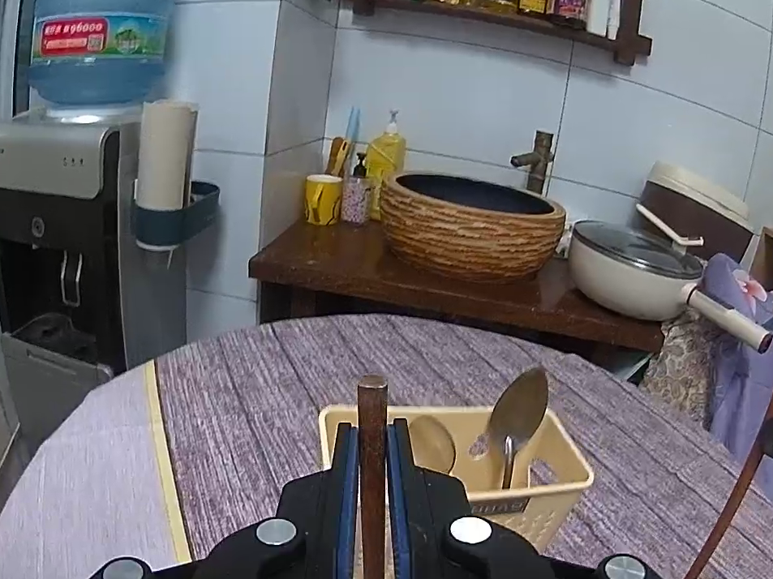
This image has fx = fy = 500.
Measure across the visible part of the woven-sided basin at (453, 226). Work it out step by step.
Real size ~ 33.7 cm
Opposite edges: (381, 211), (555, 246)
Apparent size = sqrt((555 - 381)**2 + (246 - 211)**2) = 177 px
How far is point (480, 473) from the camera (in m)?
0.30
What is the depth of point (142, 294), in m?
0.83
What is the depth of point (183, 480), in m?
0.39
